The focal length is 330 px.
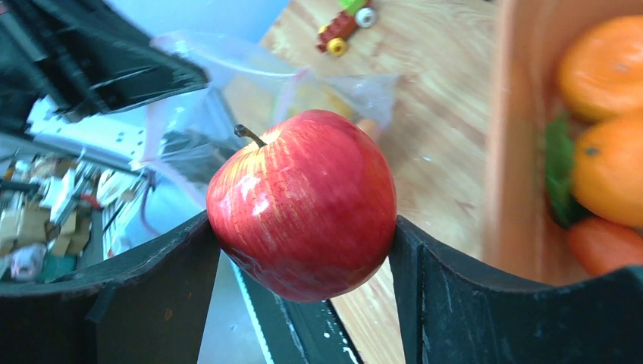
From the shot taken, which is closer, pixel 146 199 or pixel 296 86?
pixel 296 86

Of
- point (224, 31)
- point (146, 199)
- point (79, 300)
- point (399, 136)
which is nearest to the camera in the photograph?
point (79, 300)

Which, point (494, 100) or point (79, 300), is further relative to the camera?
point (494, 100)

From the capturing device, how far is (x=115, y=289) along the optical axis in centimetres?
7.0

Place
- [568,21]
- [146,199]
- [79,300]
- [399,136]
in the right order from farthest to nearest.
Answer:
[146,199] → [399,136] → [568,21] → [79,300]

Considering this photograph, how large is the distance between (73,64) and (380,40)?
0.408m

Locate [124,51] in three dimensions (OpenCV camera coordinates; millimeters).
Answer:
(-139, -93, 231)

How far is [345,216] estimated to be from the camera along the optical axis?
10.5 cm

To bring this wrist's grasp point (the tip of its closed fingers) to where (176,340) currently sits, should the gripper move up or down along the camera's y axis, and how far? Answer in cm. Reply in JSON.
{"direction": "down", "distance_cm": 3.1}

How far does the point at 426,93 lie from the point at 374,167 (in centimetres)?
34.8

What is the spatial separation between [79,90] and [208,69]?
0.321 feet

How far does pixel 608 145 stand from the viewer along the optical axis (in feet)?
0.685

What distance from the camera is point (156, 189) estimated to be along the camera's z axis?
2.784 ft

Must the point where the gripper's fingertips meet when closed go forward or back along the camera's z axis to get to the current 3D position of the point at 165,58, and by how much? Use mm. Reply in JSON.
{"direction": "forward", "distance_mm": 88}

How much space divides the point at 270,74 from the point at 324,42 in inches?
14.10

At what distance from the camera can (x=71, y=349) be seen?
61 millimetres

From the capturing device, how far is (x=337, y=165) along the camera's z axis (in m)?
0.108

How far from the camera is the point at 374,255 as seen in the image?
115mm

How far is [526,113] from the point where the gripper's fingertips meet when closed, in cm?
18.6

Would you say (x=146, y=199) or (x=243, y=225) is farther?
(x=146, y=199)

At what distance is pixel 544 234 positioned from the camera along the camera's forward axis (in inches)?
9.91

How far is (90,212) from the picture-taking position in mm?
3474

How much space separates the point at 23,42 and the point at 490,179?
30.0 centimetres

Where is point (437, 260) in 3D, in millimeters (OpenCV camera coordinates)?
(32, 22, 88)

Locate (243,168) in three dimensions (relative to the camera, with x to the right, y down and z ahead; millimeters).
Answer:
(-26, -4, 112)

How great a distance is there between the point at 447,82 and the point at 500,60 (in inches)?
8.64

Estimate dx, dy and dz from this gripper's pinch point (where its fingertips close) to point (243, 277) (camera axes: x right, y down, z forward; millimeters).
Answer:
(-116, 143, 385)
